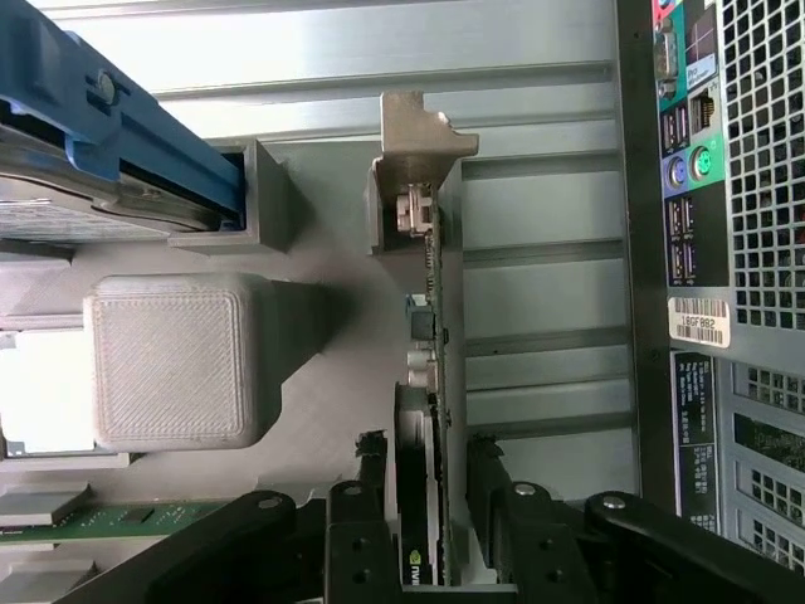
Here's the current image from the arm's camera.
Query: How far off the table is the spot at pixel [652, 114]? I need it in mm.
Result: It's 19 mm up.
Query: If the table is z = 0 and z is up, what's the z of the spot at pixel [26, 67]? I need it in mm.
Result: It's 147 mm up.
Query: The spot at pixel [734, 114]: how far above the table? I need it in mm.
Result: It's 60 mm up.
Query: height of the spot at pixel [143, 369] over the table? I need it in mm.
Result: Its height is 141 mm.
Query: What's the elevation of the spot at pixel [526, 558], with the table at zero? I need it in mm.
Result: Its height is 143 mm.
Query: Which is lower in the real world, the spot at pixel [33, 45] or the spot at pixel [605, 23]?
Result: It's the spot at pixel [605, 23].
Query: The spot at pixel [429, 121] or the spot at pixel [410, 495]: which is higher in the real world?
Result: It's the spot at pixel [429, 121].
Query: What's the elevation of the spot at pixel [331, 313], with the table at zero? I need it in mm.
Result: Its height is 0 mm.
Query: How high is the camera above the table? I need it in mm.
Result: The camera is at 220 mm.
